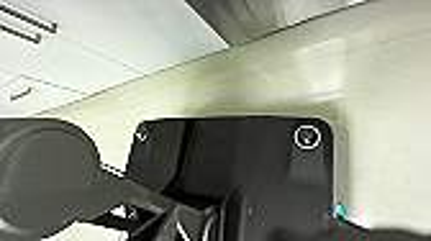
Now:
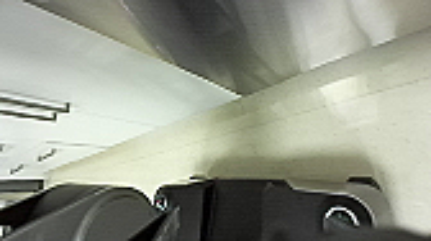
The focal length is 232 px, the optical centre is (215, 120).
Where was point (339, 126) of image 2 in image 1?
[315, 80]
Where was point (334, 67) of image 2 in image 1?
[318, 26]
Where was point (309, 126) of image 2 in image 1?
[288, 79]
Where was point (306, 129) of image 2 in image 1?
[285, 82]
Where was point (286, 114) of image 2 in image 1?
[268, 67]
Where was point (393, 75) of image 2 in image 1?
[368, 36]
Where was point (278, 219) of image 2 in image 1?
[252, 140]
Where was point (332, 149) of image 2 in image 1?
[306, 101]
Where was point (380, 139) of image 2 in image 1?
[349, 92]
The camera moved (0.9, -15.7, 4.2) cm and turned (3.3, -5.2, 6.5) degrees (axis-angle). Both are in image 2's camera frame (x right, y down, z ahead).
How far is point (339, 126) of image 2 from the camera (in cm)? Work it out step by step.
Match in image 1: (315, 80)
Lens distortion: small
Corrected for the turn = (315, 80) rotated by (-3.3, 5.2, -6.5) degrees = (335, 80)
Parallax in y = 80 − 126 = -46 px
Pixels from centre = 80 − 120 = -40 px
Depth = (focal length × move down − pixels from centre × move ahead) ÷ parallax = (232 × (-15.7) − (-40) × 4.2) ÷ (-46) = (-3642.4 − (-168)) ÷ (-46) = -3474.4 ÷ (-46) = 75.5 cm
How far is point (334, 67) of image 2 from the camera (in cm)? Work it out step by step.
Match in image 1: (318, 26)
Lens distortion: small
Corrected for the turn = (318, 26) rotated by (-3.3, 5.2, -6.5) degrees = (330, 25)
Parallax in y = 25 − 67 = -42 px
Pixels from centre = 25 − 120 = -95 px
Depth = (focal length × move down − pixels from centre × move ahead) ÷ parallax = (232 × (-15.7) − (-95) × 4.2) ÷ (-42) = (-3642.4 − (-399)) ÷ (-42) = -3243.4 ÷ (-42) = 77.2 cm
